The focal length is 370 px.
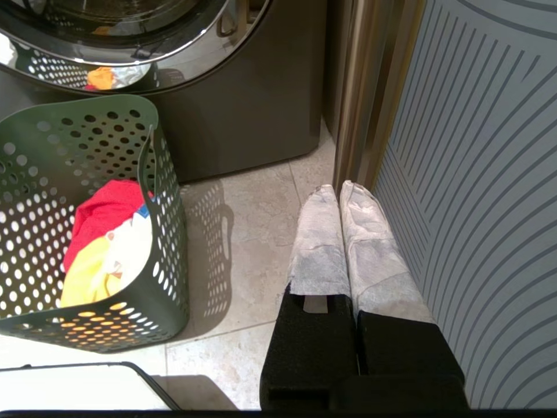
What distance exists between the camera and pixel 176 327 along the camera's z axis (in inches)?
27.16

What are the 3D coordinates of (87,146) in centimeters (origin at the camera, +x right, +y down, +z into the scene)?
(-36.2, -11.9, 73.9)

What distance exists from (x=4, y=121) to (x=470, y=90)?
70.2 cm

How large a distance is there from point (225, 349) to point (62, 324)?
0.295 metres

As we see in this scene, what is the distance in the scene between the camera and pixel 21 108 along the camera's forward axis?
68.8cm

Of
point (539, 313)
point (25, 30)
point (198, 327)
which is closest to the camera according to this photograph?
point (539, 313)

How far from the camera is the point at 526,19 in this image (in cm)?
19.2

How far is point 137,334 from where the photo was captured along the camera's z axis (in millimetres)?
641

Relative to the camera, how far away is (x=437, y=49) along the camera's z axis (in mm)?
282

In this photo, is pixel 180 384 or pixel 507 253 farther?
pixel 180 384

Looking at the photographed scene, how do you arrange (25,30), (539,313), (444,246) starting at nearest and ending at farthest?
1. (539,313)
2. (444,246)
3. (25,30)

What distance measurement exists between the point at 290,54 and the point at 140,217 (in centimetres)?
41.5

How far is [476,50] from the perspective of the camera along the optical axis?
237mm

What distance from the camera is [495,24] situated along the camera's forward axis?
0.215 meters

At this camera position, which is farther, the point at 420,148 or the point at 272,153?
the point at 272,153

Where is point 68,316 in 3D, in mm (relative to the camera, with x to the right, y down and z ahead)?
(-269, 137, 498)

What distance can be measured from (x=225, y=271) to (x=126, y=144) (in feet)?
1.054

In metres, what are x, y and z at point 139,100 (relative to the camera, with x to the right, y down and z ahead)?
(-0.241, -0.189, 0.671)

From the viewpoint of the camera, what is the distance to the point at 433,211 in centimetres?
34.2

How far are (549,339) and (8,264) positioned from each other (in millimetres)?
711

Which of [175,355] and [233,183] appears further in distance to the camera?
[233,183]

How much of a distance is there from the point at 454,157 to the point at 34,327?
0.546 m

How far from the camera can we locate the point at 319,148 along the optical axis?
38.46 inches
